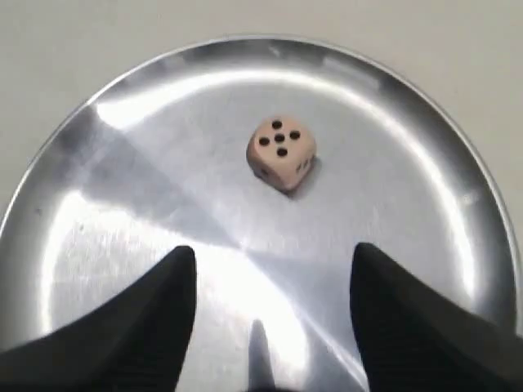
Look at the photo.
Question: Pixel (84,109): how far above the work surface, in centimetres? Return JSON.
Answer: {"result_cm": 1.6}

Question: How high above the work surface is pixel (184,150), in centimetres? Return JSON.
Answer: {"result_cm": 0.0}

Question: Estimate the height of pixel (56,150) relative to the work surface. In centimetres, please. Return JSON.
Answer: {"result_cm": 1.6}

